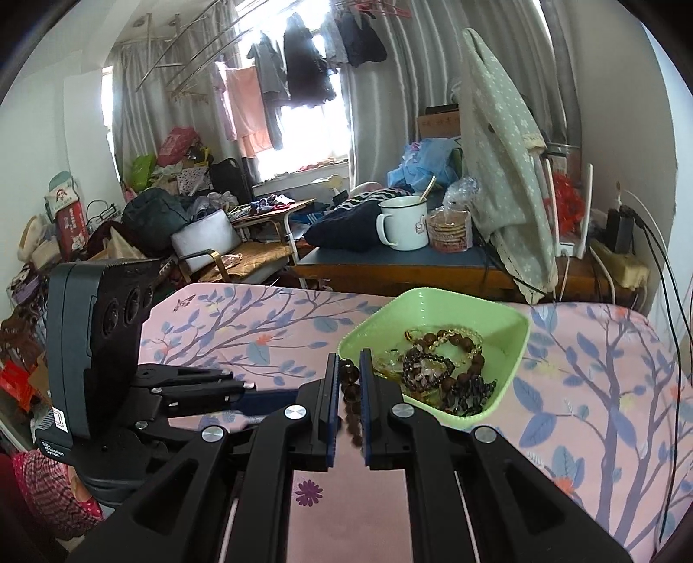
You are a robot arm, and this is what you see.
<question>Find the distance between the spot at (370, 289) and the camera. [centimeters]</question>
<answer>I'd estimate 48 centimeters.</answer>
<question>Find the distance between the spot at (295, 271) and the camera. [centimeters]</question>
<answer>I'd estimate 55 centimeters.</answer>
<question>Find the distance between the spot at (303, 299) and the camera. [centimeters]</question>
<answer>I'd estimate 48 centimeters.</answer>
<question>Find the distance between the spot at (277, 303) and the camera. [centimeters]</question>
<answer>I'd estimate 49 centimeters.</answer>
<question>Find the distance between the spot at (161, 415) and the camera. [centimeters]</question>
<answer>I'd estimate 11 centimeters.</answer>
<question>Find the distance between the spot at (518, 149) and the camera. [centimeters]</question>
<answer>I'd estimate 25 centimeters.</answer>
